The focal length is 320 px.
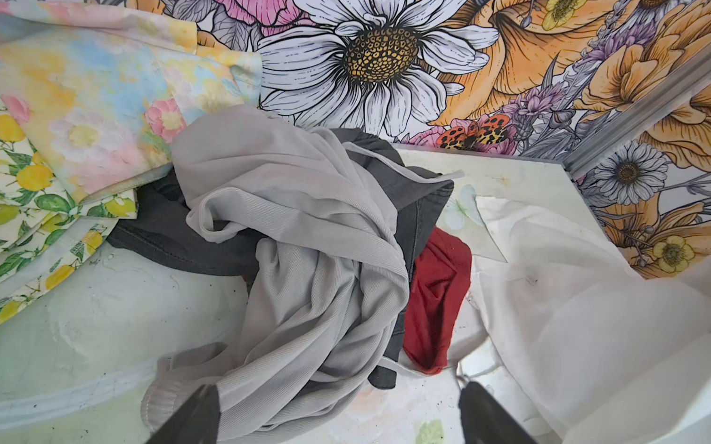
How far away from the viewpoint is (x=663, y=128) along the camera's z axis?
638 millimetres

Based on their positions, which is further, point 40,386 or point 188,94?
point 188,94

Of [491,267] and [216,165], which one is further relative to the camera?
[491,267]

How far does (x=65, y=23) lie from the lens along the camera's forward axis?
296mm

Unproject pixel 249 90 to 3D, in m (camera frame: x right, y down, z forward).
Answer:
(-0.139, -0.159, 0.404)

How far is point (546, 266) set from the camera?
0.530 meters

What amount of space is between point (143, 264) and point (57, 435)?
141mm

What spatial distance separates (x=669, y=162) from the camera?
24.85 inches

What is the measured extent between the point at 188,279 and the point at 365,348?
199 mm

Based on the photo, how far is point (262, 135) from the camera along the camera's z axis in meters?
0.267

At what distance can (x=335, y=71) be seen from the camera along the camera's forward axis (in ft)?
1.460

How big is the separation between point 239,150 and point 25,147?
0.592 ft

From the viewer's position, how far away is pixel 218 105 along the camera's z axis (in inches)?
14.50

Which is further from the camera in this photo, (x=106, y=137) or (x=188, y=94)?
(x=188, y=94)

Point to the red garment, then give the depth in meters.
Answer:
[437,293], 0.395 meters

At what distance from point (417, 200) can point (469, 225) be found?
0.194 m

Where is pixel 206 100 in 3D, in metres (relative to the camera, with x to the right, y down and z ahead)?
(-0.172, -0.131, 0.357)

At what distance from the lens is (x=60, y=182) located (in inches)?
10.40
